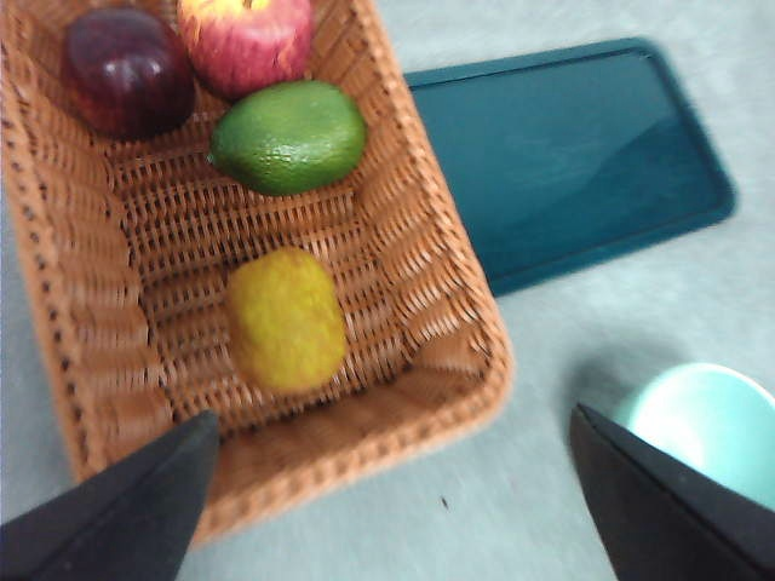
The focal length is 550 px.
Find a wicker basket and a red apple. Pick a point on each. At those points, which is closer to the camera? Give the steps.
Wicker basket: pixel (413, 265), depth ~ 30.3 cm
Red apple: pixel (248, 42), depth ~ 27.4 cm
Depths: 27.4 < 30.3
Closer to the camera: red apple
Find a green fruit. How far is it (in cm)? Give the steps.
Location: (287, 136)
Opposite edges: (213, 164), (361, 115)
Size in the image = sqrt((361 - 213)**2 + (164 - 115)**2) = 156 px
Real size ~ 8.3 cm
Distance = focal length * real size / size in the image = 550 * 8.3 / 156 = 29.3 cm
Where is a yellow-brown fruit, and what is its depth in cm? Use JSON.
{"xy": [285, 317], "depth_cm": 25.2}
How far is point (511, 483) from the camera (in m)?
0.320
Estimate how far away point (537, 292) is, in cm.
36.0
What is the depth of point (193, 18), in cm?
27.3
